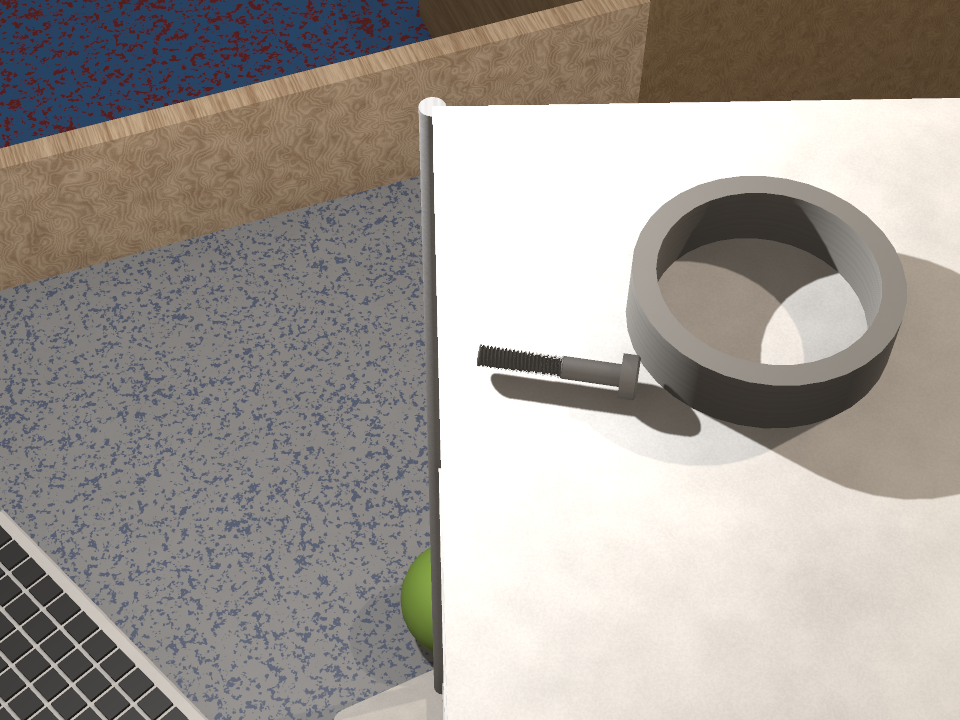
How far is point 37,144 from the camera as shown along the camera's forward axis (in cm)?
114.9

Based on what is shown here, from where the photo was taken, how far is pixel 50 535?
1.096m

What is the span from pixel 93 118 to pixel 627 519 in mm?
2118

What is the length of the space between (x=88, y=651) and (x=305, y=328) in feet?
0.993

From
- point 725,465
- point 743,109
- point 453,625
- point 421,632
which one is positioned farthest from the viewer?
point 421,632

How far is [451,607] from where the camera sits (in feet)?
1.608

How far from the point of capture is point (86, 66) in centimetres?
255.2

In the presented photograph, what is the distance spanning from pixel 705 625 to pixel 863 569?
0.055 meters

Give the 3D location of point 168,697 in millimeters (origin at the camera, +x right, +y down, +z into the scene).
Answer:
(-196, 213, 1009)

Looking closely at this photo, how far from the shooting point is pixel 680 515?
20.12 inches

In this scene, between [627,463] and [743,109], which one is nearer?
[627,463]

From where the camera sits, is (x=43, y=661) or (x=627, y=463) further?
(x=43, y=661)

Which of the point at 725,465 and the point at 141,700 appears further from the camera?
the point at 141,700

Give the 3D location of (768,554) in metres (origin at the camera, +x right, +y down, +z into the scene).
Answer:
(0.091, 0.061, 0.503)

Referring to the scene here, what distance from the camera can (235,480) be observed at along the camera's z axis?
3.689 ft

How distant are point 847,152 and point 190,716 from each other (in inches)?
23.22

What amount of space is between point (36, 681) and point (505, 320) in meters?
0.580

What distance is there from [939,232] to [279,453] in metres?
0.644

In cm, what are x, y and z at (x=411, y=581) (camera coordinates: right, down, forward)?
(-4.3, 13.9, 100.9)

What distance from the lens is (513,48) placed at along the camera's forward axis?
4.046ft

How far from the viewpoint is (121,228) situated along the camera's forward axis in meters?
1.224

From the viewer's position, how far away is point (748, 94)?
6.763ft

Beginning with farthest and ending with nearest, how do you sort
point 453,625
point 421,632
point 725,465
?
1. point 421,632
2. point 725,465
3. point 453,625
